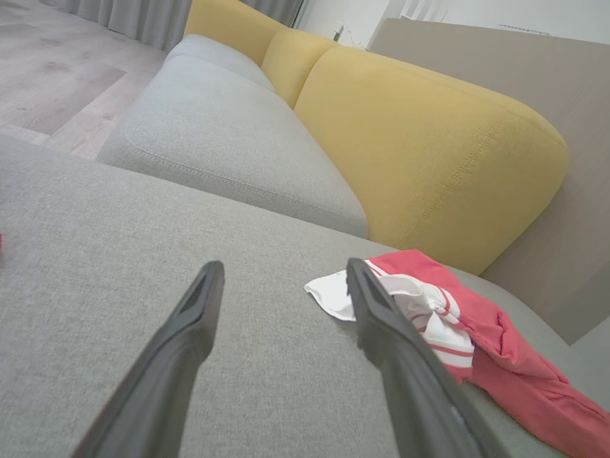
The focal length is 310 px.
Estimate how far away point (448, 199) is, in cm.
62.6
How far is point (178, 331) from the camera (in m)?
0.077
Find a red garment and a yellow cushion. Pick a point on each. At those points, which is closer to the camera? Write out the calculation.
Red garment: pixel (515, 374), depth ~ 27.5 cm
Yellow cushion: pixel (448, 154), depth ~ 61.5 cm
Compare the depths: 27.5 < 61.5
Closer: red garment
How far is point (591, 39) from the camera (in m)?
0.903
